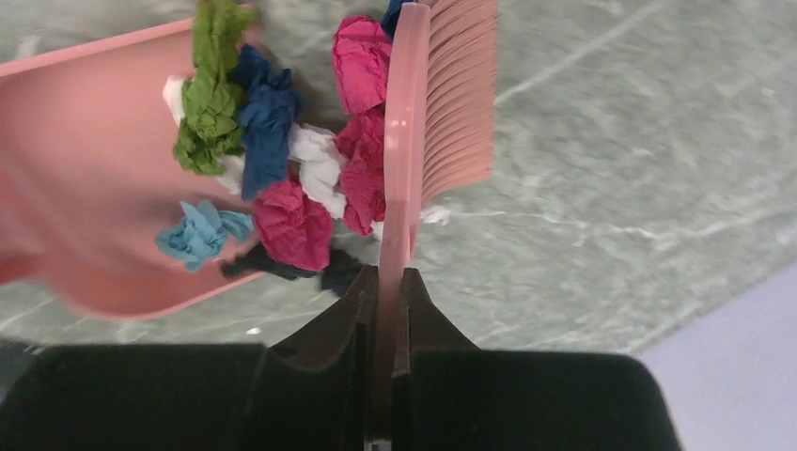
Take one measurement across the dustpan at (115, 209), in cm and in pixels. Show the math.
Real span ≈ 14.1 cm
Edge pixels: (75, 47), (142, 318)
Span in the image = √((142 - 75)² + (318 - 47)²) = 279 px
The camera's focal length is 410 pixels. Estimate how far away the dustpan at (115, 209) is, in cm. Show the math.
Distance = focal length × real span / span in the image = 410 × 14.1 / 279 = 20.7 cm
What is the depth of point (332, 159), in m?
0.194
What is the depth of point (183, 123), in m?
0.174
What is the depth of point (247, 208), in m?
0.229
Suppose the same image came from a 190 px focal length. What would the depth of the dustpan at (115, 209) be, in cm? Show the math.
Distance = focal length × real span / span in the image = 190 × 14.1 / 279 = 9.6 cm
